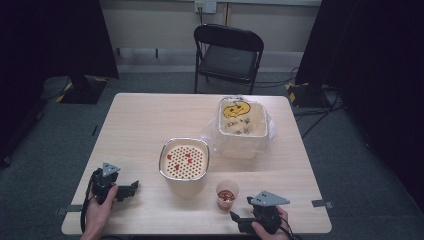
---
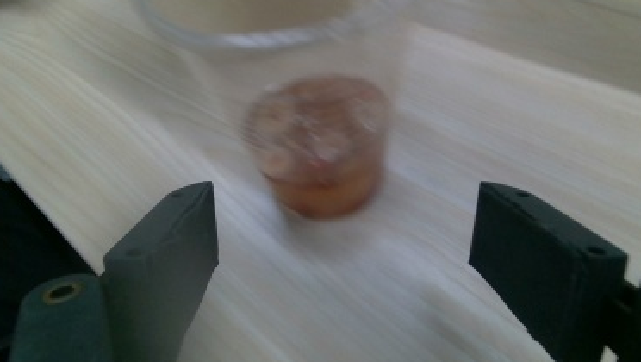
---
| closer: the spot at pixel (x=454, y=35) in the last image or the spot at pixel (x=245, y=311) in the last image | spot at pixel (x=245, y=311) in the last image |
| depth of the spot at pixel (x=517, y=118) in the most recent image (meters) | 0.176 |
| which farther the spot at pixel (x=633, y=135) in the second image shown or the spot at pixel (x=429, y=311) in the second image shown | spot at pixel (x=633, y=135) in the second image shown |
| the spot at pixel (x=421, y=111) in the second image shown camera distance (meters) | 0.185 |
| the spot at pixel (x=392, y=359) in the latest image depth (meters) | 0.128 |
